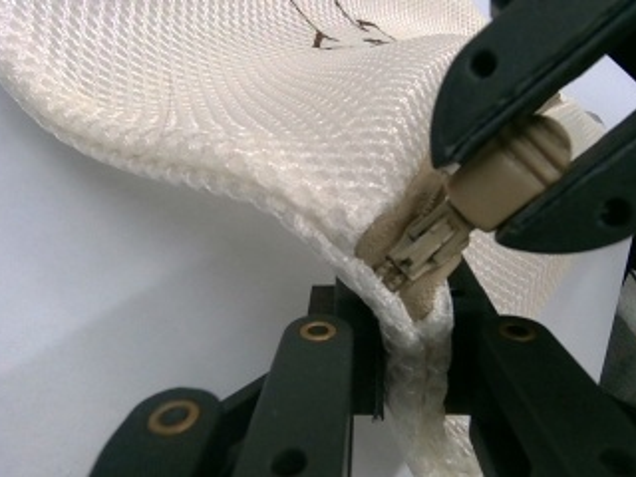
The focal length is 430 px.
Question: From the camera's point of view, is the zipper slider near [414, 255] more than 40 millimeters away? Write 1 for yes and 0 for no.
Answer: 1

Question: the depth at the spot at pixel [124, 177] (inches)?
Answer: 4.7

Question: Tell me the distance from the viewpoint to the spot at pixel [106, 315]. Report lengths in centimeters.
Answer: 9.9

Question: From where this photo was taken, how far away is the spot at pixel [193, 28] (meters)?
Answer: 0.144

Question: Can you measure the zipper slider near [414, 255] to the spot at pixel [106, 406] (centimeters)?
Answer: 7.0

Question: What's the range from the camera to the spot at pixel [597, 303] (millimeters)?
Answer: 182

